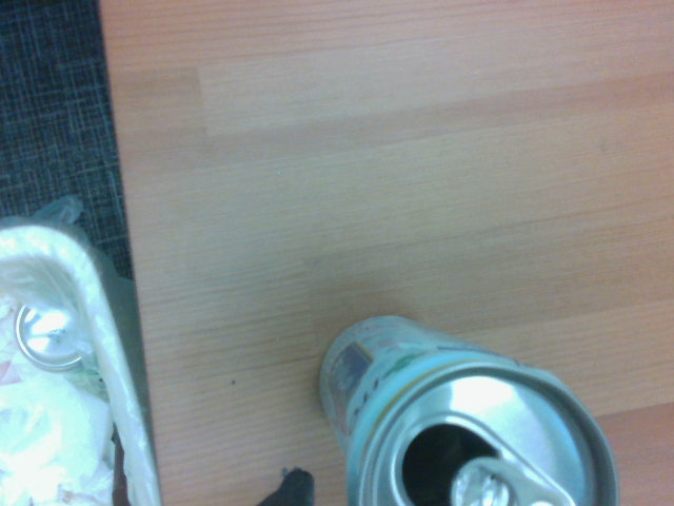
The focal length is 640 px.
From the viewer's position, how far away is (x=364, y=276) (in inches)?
9.94

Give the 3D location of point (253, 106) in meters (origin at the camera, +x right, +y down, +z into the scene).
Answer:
(-0.033, -0.059, 0.254)

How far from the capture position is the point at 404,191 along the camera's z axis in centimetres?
25.7

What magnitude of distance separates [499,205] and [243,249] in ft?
0.344

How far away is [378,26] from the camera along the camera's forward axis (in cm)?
26.2

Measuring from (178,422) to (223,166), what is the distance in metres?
0.099

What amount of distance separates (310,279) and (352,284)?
0.66 inches

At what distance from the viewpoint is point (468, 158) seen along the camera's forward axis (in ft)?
0.857

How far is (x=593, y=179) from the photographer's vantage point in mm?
265

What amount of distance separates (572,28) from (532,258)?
0.099 metres

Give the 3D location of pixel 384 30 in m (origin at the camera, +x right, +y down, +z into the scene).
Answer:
(0.020, -0.092, 0.262)

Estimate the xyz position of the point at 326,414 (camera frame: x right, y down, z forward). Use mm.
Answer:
(-4, 61, 243)

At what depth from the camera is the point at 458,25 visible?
266mm

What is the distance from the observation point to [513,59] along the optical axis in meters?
0.267

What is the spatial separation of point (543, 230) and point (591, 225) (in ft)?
0.066

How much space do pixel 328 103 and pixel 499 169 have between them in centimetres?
7.5

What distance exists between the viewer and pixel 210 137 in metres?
0.251

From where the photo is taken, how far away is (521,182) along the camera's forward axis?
26.2cm
